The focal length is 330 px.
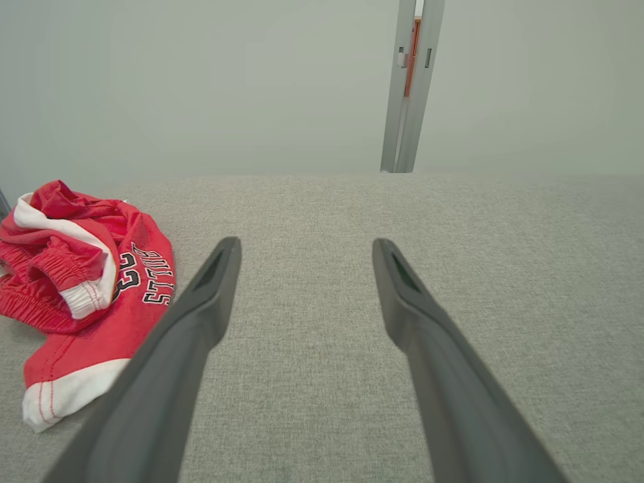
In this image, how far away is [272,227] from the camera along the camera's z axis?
1.090 feet

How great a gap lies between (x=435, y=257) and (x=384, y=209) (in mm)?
89

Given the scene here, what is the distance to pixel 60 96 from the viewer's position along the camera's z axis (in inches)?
25.25

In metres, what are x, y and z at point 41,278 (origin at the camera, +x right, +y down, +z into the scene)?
(-0.200, 0.027, 0.214)

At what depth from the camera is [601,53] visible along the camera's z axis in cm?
64.5

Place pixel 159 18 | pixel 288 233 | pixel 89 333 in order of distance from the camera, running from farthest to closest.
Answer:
pixel 159 18 > pixel 288 233 > pixel 89 333

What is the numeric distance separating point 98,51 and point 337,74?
48.8cm

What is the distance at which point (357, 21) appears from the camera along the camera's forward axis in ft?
1.98

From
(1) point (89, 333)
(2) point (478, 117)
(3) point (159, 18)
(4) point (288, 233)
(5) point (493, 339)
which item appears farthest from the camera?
(2) point (478, 117)

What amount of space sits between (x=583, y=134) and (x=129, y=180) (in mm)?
1063

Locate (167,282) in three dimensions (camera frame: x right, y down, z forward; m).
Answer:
(-0.122, 0.032, 0.251)

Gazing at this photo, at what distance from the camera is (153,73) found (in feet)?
2.07

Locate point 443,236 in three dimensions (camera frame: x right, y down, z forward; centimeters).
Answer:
(11.8, -0.5, 32.5)

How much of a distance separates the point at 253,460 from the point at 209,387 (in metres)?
0.05

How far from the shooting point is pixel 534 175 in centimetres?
47.7

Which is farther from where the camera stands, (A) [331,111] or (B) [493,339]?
(A) [331,111]

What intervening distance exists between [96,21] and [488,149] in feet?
2.83

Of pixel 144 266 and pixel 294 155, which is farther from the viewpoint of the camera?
pixel 294 155

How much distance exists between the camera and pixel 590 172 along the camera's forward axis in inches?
31.44

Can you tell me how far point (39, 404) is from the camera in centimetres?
16.5

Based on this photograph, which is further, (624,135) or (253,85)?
(624,135)

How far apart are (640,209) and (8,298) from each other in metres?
0.62

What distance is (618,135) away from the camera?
74.6cm
